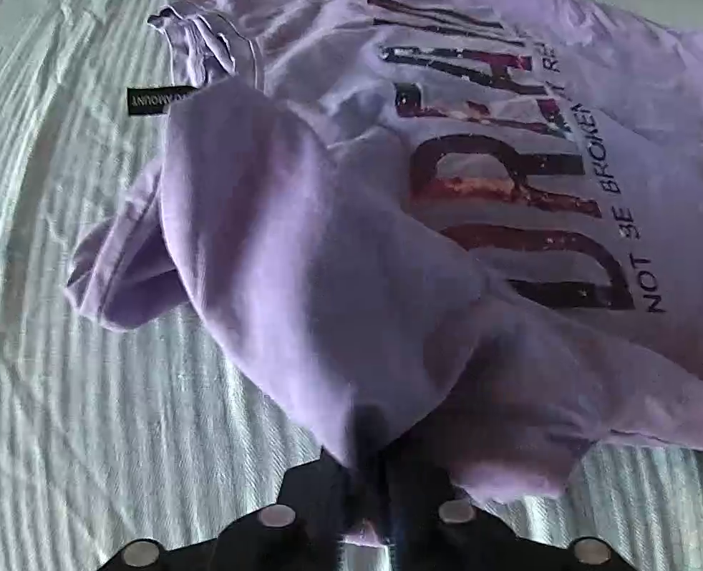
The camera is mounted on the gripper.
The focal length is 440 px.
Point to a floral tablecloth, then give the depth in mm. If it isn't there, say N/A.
N/A
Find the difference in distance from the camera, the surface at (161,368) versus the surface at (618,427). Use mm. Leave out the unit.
24
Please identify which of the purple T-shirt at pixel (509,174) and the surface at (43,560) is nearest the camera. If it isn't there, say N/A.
surface at (43,560)
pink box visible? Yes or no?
No.
